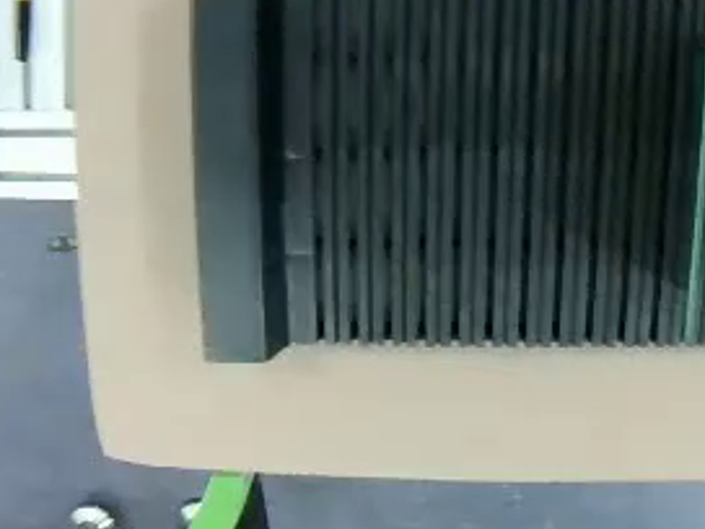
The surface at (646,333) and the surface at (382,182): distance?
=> about 0.145 m
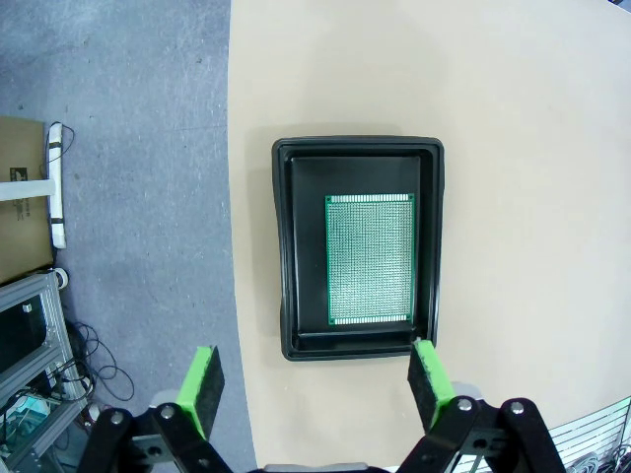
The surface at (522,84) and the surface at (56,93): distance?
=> about 1.554 m
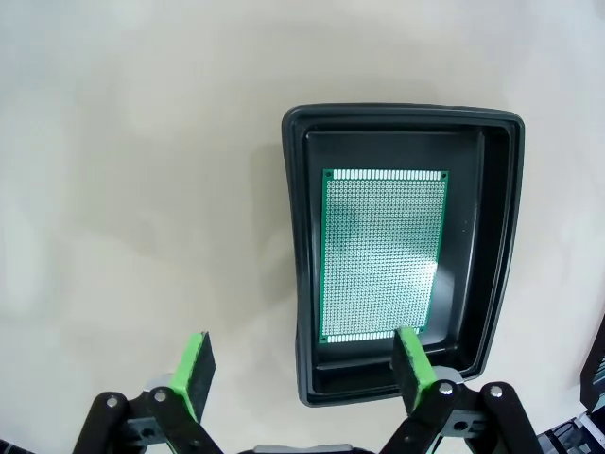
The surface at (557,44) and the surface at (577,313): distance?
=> about 0.255 m
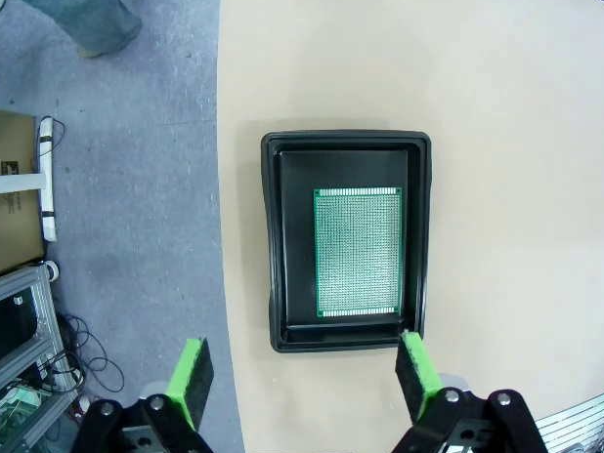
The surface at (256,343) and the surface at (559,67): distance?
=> about 0.446 m
